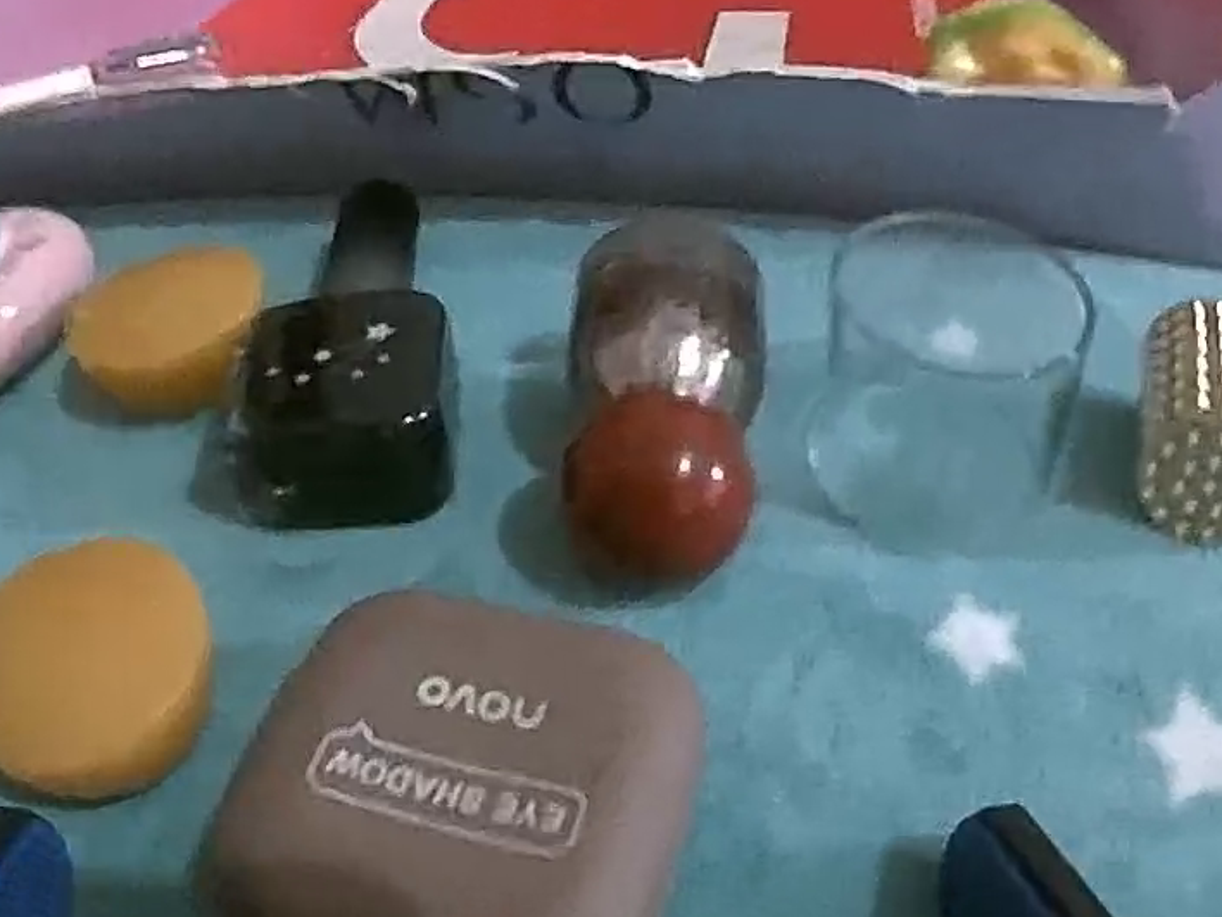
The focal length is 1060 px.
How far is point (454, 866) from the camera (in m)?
0.101
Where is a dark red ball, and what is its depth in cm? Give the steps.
Pixel: (656, 479)
Edges: (565, 459), (749, 519)
Size in the image = sqrt((749 - 565)^2 + (519 - 459)^2) = 194 px
Real size ≈ 2.5 cm
Distance = focal length * real size / size in the image = 1060 * 2.5 / 194 = 13.7 cm
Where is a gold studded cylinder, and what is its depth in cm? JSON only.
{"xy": [1212, 370], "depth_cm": 12.8}
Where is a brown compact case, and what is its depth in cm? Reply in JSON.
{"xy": [456, 814], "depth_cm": 10.5}
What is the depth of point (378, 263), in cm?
18.1
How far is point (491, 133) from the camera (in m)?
0.195
